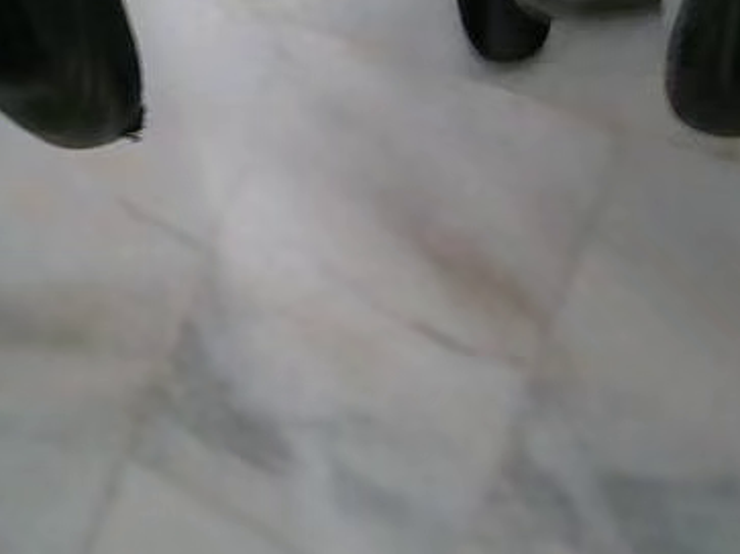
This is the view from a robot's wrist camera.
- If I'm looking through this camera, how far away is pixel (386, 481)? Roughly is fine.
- Pixel (386, 481) is at a depth of 622 millimeters.
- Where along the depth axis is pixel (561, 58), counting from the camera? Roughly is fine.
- The z-distance from the camera to pixel (561, 58) is 568 millimeters.
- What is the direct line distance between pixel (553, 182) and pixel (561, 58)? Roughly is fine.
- Measured point to point, pixel (553, 182) and pixel (561, 58) are 90 millimeters apart.
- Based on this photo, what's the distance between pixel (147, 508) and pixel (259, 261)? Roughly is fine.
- The actual distance between pixel (147, 508) and pixel (259, 261) is close to 211 millimeters.
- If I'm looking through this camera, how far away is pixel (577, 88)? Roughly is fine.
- The camera is separated from pixel (577, 88) by 572 millimeters.
